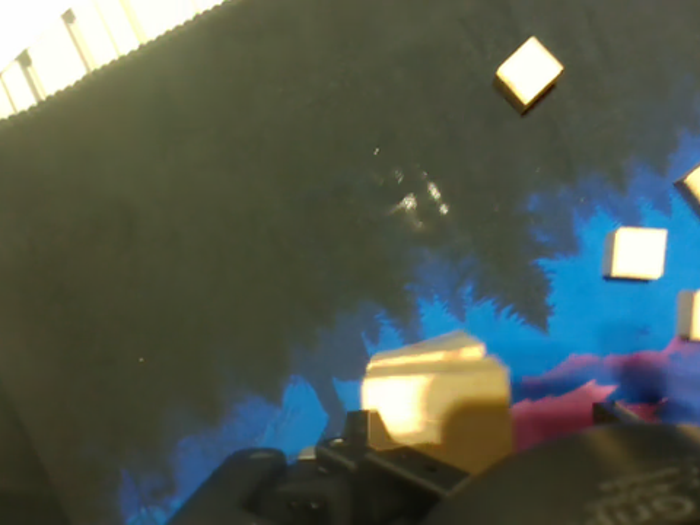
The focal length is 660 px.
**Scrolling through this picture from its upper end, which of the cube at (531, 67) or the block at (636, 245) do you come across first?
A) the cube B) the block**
A) the cube

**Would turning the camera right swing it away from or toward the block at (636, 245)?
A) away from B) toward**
B) toward

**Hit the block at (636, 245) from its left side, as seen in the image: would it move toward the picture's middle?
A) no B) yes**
A) no

